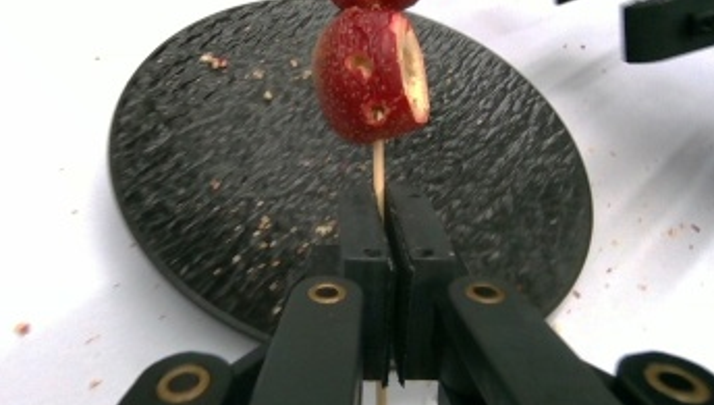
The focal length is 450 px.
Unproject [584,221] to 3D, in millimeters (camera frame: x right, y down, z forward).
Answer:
(96, 8, 195)

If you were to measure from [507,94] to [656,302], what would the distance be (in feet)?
0.393

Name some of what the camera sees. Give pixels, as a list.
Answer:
- thin wooden skewer (378, 171)

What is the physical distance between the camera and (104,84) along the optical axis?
0.215m

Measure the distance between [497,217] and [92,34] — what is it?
0.754ft

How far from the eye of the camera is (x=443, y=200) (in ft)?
0.665

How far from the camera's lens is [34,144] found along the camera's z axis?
0.610 ft

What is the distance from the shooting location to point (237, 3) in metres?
0.278

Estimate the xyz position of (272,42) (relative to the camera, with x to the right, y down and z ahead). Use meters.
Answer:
(-0.045, -0.085, 0.235)

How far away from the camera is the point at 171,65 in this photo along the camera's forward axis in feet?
0.664

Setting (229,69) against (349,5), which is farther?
(229,69)

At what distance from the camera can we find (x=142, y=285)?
16.1 centimetres

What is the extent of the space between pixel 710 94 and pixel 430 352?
34.9 centimetres

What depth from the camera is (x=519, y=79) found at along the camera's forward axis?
0.247 metres

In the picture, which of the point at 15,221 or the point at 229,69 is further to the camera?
the point at 229,69

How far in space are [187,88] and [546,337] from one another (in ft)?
0.613

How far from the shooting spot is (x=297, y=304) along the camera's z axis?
69mm

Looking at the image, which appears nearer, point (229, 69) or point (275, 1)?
point (229, 69)
